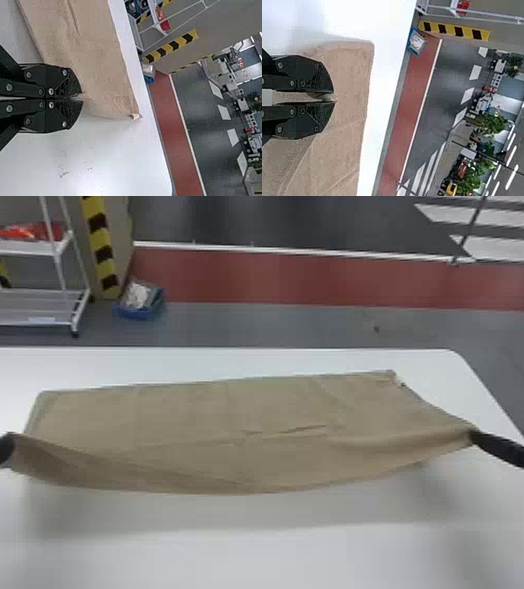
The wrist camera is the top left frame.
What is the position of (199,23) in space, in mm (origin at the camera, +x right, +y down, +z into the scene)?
(802, -879, 2026)

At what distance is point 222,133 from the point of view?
5064 mm

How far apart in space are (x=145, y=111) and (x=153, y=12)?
1.888m

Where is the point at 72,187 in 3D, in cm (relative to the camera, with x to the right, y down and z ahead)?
(-9.0, 13.9, 28.0)

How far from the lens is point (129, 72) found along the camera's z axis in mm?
528

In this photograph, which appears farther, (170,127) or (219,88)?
(219,88)

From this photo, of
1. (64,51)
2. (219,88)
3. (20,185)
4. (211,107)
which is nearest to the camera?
(20,185)

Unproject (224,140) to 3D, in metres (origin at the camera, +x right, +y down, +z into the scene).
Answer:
(2.735, 1.232, 5.006)

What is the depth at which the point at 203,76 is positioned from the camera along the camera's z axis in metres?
5.886

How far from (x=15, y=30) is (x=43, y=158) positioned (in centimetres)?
20.3

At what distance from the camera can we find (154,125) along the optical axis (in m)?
0.533

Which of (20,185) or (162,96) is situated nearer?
(20,185)

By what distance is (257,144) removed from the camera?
296.24 inches

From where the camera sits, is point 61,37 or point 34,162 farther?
point 61,37

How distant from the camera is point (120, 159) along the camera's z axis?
1.236 ft

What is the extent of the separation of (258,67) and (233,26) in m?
9.983

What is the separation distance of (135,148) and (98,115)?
0.423 ft

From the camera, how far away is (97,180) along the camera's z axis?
31.8 cm

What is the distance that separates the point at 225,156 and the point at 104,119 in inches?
197.56

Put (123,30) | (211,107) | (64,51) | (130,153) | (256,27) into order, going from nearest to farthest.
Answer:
(64,51)
(130,153)
(123,30)
(256,27)
(211,107)

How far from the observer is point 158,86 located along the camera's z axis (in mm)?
2693

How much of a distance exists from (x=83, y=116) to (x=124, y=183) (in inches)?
6.29

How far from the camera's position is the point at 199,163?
2910 millimetres
